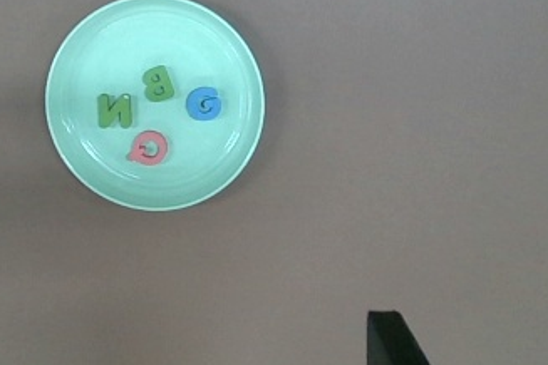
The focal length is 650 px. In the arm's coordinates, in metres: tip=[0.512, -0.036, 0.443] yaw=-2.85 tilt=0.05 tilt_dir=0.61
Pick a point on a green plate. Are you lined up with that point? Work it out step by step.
Green plate: at (156, 102)
Going straight down, the gripper lands at: (225, 89)
Gap right in the image ≈ -0.065 m
Gap up in the image ≈ -0.012 m
Image right, in the arm's axes = (cos(yaw), sin(yaw)) = (cos(-2.85), sin(-2.85)) = (-0.958, -0.287)
Image up, in the arm's axes = (-sin(yaw), cos(yaw)) = (0.287, -0.958)
Move = gap right × image right + gap up × image up = -0.065 × (-0.958, -0.287) + (-0.012) × (0.287, -0.958) = (0.059, 0.030) m
New position = tip + move = (0.512, -0.036) + (0.059, 0.030) = (0.571, -0.006) m
Length of the move = √(0.059² + 0.030²) = 0.066 m
Lined up (within 0.02 m)? 0.066 ≥ 0.02, so no
